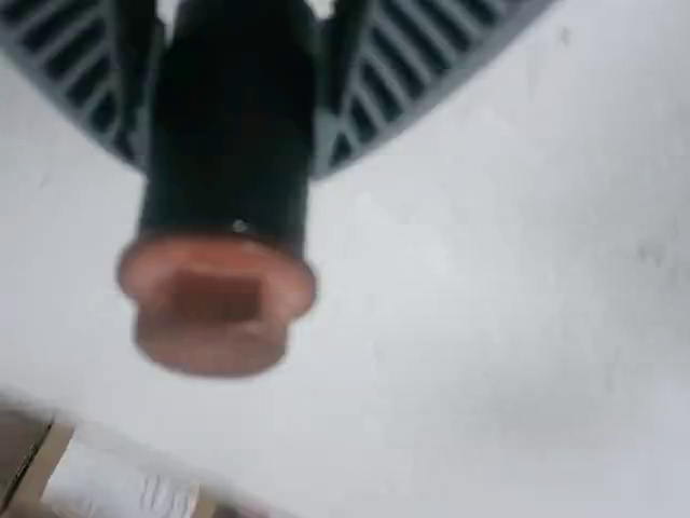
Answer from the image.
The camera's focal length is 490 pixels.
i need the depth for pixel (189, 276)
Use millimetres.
95 mm.
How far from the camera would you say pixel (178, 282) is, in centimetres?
9.5 cm.
